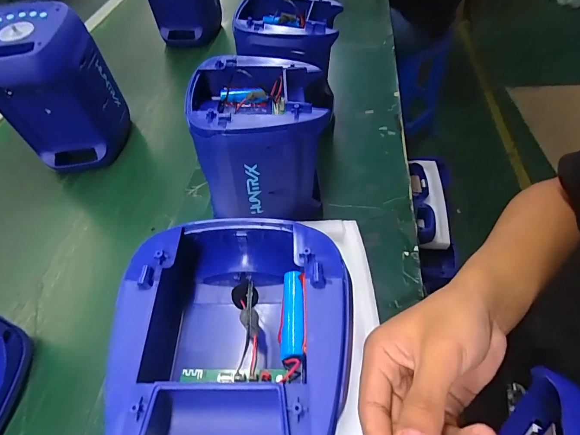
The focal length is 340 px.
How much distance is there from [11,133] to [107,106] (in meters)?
0.169

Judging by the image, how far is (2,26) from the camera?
0.547 meters

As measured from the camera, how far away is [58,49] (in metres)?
0.527

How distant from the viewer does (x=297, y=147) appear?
43.2 centimetres

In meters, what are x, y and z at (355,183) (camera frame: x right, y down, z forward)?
(0.117, -0.061, 0.612)

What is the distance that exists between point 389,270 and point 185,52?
2.921 ft

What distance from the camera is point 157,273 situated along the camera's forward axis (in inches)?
10.27

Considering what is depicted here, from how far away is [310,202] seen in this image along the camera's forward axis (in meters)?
0.537

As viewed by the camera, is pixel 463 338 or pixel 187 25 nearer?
pixel 463 338

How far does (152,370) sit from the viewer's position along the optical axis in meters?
0.280

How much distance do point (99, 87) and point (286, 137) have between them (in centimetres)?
44.0

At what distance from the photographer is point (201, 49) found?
0.970 m

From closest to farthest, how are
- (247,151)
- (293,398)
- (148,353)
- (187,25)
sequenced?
(293,398)
(148,353)
(247,151)
(187,25)

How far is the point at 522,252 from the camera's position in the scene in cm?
31.4

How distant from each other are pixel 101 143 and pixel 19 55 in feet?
0.628

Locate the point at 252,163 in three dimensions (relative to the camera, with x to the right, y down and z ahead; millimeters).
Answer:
(-46, -67, 421)

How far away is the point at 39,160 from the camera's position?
653 millimetres

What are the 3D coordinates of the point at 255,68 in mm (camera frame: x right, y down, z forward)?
(-48, -211, 476)

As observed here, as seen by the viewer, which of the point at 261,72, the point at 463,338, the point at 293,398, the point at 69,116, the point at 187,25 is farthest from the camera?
the point at 187,25

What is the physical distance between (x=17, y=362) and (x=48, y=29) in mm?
489

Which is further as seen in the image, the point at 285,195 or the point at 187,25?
the point at 187,25

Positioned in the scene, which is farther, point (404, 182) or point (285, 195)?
point (404, 182)

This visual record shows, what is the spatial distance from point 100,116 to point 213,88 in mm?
279
